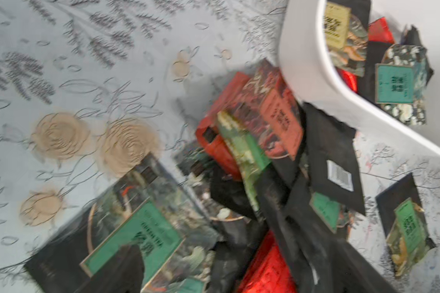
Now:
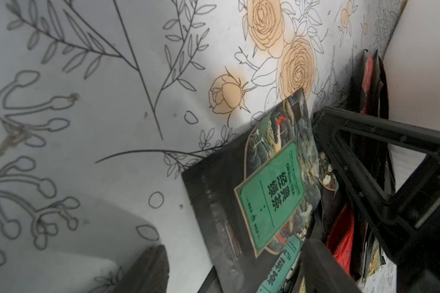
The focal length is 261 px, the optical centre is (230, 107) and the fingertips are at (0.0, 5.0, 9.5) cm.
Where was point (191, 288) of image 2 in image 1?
out of view
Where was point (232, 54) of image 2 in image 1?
[33, 179]
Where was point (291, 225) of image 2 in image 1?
[168, 274]
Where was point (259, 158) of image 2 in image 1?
[106, 229]
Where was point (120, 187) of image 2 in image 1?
out of view
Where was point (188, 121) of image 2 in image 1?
[7, 244]
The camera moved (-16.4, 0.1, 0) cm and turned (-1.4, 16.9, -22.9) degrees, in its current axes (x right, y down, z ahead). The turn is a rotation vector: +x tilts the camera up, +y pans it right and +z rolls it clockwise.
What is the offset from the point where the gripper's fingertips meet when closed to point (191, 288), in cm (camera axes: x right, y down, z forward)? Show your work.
Same point in image 1: out of view, so can't triangulate
Depth by eye ≈ 11.4 cm
Right of the camera ≈ -1.7 cm
Down from the camera ≈ 7.5 cm
From the fingertips = (right, down, depth) - fingertips = (-1.7, 7.5, 11.4) - (0.0, 5.0, 9.5) = (-1.7, 2.5, 1.9) cm
If I closed now, would that point be between the fingertips? no
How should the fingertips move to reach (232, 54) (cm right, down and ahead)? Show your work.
Same point in image 1: (33, 179)
Lens distortion: small
Corrected for the turn = (33, 179) rotated by (1.4, -16.9, 22.9) degrees = (-145, 66)
Disparity in x = -145 - 232 = -377 px
Pixels from centre = -145 - 230 = -375 px
Depth = (focal length * move right - pixels from centre * move ahead) / disparity = (261 * (-16.4) - (-375) * 0) / (-377) = (-4280.4 - 0) / (-377) = -4280.4 / (-377) = 11.4 cm
Right of the camera = (x - centre x) * depth / focal length = (232 - 230) * 11.4 / 261 = 0.1 cm
Down from the camera = (y - centre y) * depth / focal length = (54 - 107) * 11.4 / 261 = -2.3 cm
From the fingertips = (right, down, depth) - fingertips = (0.1, -2.3, 11.4) - (0.0, 5.0, 9.5) = (0.1, -7.3, 1.9) cm
If I closed now, would that point be between the fingertips? no
